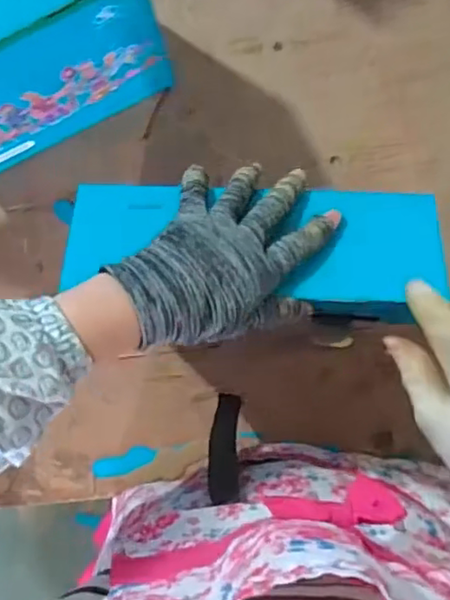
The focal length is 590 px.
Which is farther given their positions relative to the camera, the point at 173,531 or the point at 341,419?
the point at 341,419

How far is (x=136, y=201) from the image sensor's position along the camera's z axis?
44.2 centimetres

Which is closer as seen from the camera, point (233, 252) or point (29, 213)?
point (233, 252)

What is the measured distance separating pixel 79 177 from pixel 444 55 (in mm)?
428

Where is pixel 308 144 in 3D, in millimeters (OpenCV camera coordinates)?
(92, -175, 665)

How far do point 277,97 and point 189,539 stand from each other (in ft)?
1.622

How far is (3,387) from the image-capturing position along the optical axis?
1.001ft

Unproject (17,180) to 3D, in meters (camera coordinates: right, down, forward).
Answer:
(-0.248, -0.143, 0.682)

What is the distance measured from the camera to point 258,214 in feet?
1.336

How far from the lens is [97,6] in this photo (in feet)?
1.569

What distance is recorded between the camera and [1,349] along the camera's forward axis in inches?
12.47

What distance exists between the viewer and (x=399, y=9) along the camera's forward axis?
66.5 cm

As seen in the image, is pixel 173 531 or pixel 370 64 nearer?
pixel 173 531

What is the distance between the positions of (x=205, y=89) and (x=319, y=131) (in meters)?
0.138

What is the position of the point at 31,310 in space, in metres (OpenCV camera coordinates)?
(-0.111, 0.006, 0.328)

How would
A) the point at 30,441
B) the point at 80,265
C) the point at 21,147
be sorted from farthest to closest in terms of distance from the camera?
the point at 21,147 → the point at 80,265 → the point at 30,441

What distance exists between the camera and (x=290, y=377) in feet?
2.214

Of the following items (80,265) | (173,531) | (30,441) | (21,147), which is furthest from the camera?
(21,147)

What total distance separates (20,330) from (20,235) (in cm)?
39.7

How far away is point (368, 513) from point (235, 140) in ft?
1.546

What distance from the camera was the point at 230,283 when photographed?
0.370 meters

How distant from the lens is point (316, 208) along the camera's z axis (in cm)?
43.4

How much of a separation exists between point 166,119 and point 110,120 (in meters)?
0.066
